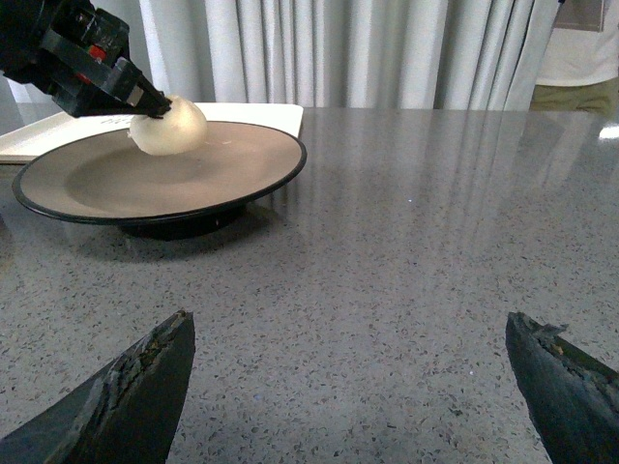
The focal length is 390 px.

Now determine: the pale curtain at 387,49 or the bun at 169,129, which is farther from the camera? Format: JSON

{"answer": "pale curtain"}

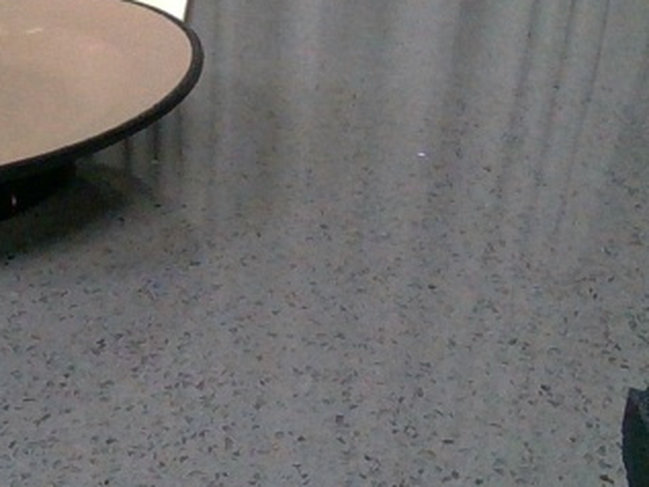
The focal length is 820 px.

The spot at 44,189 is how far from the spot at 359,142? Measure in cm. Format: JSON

{"answer_cm": 14.9}

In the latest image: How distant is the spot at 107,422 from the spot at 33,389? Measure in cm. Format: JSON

{"answer_cm": 2.6}

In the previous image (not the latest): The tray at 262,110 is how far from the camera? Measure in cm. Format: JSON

{"answer_cm": 66.6}

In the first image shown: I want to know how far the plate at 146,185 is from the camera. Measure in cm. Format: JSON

{"answer_cm": 36.3}

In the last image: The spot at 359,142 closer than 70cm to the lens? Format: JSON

{"answer": true}

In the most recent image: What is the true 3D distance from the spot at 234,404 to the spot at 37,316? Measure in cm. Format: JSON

{"answer_cm": 7.5}

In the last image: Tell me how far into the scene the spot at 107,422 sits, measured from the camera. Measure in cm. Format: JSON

{"answer_cm": 21.8}

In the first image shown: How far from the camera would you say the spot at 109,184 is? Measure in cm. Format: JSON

{"answer_cm": 34.9}

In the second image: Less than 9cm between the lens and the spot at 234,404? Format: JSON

{"answer": false}

